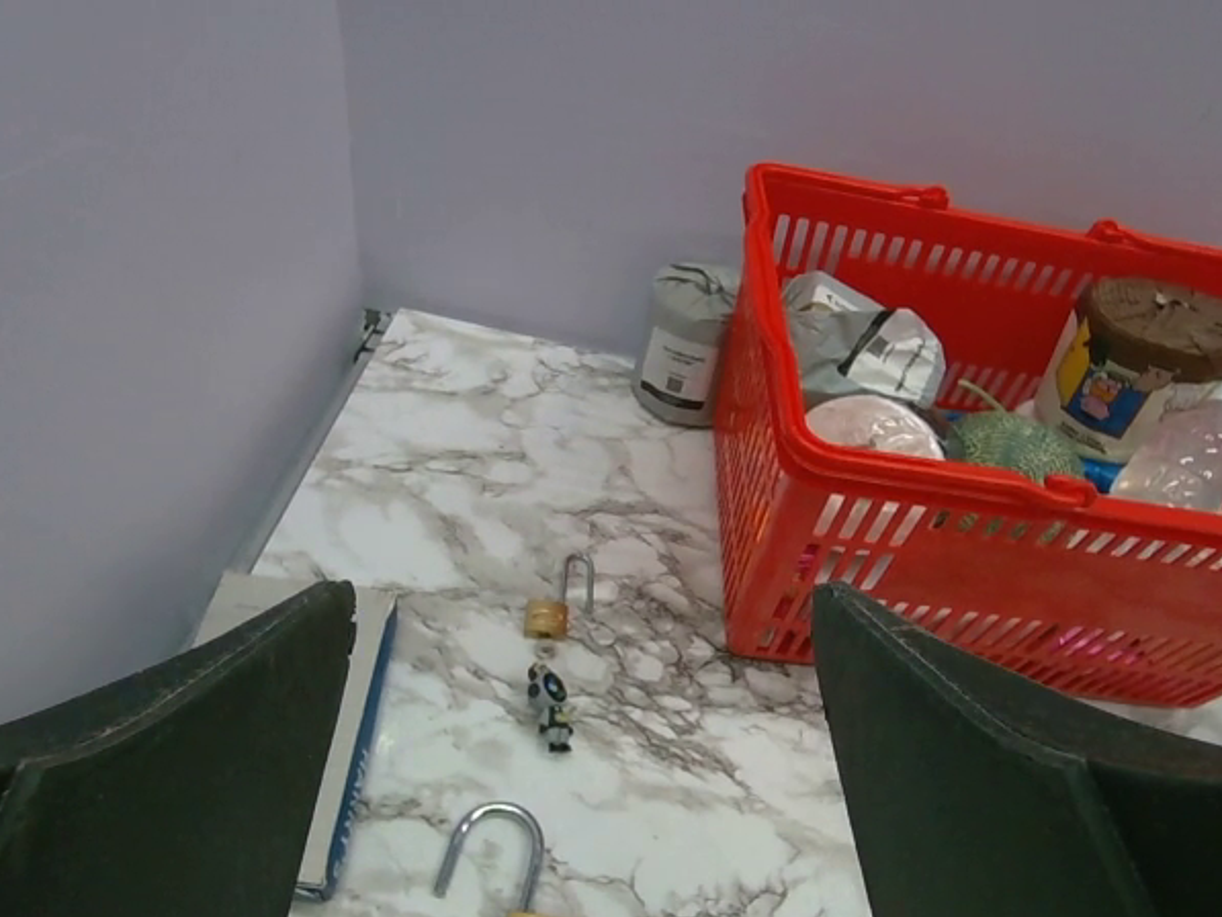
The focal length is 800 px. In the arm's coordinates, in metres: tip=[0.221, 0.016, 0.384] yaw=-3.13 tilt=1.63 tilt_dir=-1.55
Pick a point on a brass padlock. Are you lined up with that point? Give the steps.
Brass padlock: at (549, 615)
Where the gripper would land if it went straight down: below the picture
Offset right in the picture ≈ 0.020 m
Offset up in the picture ≈ 0.250 m
Picture right, in the arm's axes = (cos(yaw), sin(yaw)) = (cos(-3.13), sin(-3.13)) = (-1.000, -0.012)
Picture up, in the arm's axes = (-sin(yaw), cos(yaw)) = (0.012, -1.000)
Move = offset right * picture right + offset up * picture up = 0.020 * (-1.000, -0.012) + 0.250 * (0.012, -1.000) = (-0.017, -0.250) m
Target = tip + move = (0.221, 0.016) + (-0.017, -0.250) = (0.204, -0.234) m
Length of the move = sqrt((-0.017)^2 + (-0.250)^2) = 0.251 m
Lined up (within 0.02 m)? 0.251 >= 0.02, so no
